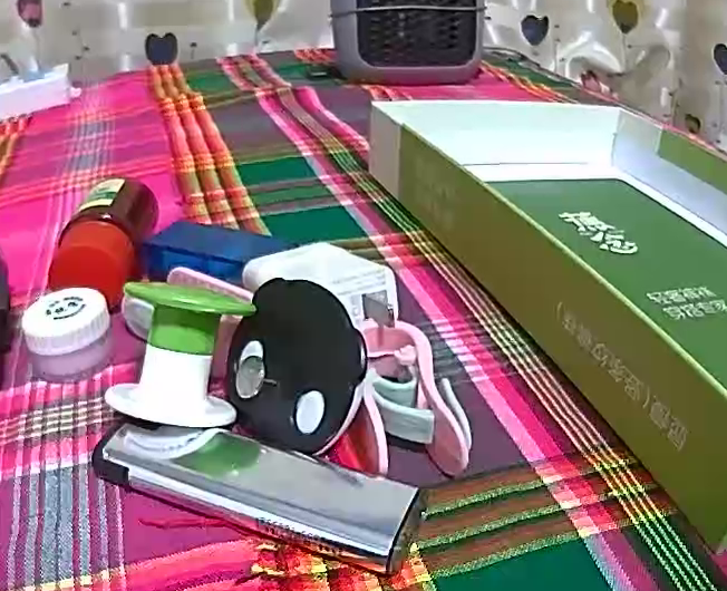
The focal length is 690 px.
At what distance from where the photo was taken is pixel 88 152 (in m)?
0.392

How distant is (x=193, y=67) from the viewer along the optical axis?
62.0cm

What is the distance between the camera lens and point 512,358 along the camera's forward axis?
0.663ft

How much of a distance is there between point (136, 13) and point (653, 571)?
0.760m

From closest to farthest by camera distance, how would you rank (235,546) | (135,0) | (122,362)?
(235,546), (122,362), (135,0)

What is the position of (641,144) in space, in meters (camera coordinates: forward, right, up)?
(0.343, 0.146, 0.087)

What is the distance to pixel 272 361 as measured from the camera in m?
0.167

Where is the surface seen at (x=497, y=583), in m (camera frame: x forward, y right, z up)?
(0.130, 0.028, -0.058)

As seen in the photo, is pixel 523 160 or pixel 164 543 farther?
pixel 523 160

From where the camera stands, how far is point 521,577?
131 mm

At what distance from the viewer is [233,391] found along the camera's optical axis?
16.8cm

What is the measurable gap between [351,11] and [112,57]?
14.14 inches

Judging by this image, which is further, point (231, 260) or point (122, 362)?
point (231, 260)

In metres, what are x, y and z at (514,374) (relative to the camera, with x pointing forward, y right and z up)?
(0.196, 0.044, -0.022)

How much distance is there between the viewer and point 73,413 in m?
0.179

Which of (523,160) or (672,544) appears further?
(523,160)

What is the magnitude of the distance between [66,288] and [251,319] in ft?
0.252

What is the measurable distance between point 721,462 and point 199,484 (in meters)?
0.116

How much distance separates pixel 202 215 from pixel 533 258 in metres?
0.154

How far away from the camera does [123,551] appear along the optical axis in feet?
0.449

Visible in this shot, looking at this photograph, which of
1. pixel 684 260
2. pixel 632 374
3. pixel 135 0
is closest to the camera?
pixel 632 374

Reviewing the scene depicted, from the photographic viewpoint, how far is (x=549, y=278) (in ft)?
0.641

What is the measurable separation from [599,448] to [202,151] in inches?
11.23
